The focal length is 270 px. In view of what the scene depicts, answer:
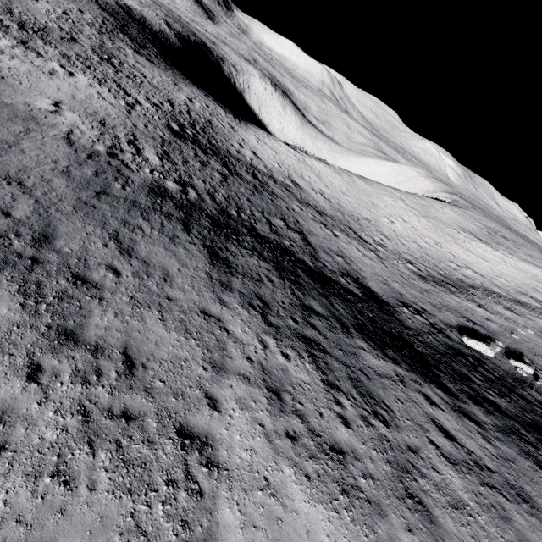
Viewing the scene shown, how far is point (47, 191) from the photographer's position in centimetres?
1103

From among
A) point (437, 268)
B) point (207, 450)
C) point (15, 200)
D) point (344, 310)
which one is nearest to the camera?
point (207, 450)

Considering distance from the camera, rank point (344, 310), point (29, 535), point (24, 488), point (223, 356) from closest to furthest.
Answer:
1. point (29, 535)
2. point (24, 488)
3. point (223, 356)
4. point (344, 310)

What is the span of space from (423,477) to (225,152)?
95.8 ft

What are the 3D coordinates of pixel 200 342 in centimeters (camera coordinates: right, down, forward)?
(-227, 230, 871)

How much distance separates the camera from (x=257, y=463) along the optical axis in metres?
6.51

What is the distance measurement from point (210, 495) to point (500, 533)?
7800 mm

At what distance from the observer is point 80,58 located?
25.8 metres

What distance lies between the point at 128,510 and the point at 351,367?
8.02m

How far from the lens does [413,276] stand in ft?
80.9

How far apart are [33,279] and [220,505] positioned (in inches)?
307

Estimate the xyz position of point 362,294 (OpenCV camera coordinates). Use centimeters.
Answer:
(574, 147, 1708)

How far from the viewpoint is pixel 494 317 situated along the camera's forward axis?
22.3m

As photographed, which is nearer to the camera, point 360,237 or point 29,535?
point 29,535

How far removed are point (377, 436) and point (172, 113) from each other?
32.0m

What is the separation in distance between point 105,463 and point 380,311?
14.5 m

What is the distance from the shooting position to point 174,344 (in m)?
8.23

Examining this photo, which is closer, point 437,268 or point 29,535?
point 29,535

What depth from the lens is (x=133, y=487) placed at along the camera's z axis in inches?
209

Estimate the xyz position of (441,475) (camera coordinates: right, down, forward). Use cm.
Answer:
(504, 604, 801)

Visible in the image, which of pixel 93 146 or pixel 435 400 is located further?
pixel 93 146

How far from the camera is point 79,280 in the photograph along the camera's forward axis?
8.53 metres

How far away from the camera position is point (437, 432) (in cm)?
937
